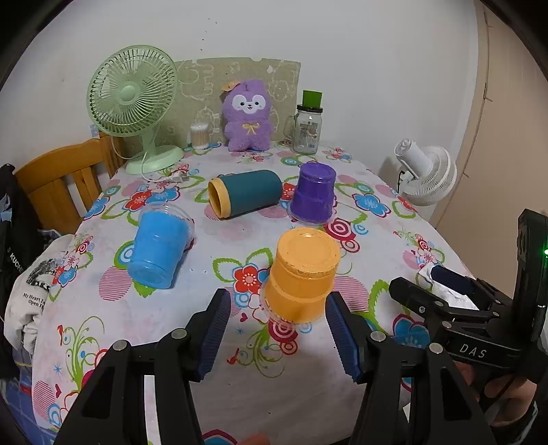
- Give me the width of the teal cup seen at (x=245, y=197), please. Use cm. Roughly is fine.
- around 6 centimetres
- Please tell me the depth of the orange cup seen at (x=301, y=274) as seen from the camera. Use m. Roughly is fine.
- around 0.15 metres
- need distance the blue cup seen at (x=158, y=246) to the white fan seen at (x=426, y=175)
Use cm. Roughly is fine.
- around 88 centimetres
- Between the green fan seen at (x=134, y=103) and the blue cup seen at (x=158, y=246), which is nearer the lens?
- the blue cup
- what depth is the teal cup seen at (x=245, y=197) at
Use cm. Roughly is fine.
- around 30 centimetres
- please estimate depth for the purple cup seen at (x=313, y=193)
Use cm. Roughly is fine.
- around 29 centimetres
